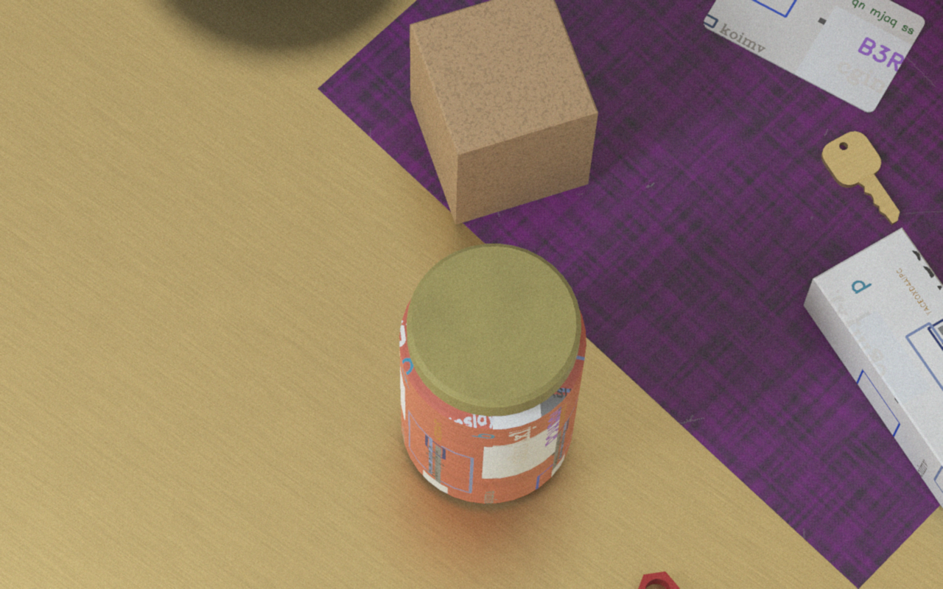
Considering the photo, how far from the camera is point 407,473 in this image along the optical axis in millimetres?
1190

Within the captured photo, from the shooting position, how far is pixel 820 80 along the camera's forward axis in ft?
4.121

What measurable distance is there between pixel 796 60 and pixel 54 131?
33.0 cm

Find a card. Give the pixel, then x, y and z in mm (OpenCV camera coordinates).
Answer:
(824, 40), at (158, -113, 1263)

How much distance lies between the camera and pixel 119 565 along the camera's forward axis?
3.850 feet

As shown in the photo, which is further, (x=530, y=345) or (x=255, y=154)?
(x=255, y=154)

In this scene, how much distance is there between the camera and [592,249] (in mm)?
1227

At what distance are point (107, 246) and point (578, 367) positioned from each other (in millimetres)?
243

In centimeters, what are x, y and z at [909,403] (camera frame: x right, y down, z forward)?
(18.1, 4.5, 116.9)

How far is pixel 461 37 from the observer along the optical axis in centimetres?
117.6

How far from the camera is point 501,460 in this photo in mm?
1124

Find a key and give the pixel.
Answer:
[859, 170]

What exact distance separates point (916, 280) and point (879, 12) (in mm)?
145

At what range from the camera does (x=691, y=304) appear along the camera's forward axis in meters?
1.218

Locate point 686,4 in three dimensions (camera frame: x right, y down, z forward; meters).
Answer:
(0.096, -0.130, 1.269)

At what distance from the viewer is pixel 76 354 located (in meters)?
1.206

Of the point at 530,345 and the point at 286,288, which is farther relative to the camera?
the point at 286,288

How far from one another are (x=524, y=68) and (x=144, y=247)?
0.187 metres

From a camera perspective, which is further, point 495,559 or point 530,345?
point 495,559
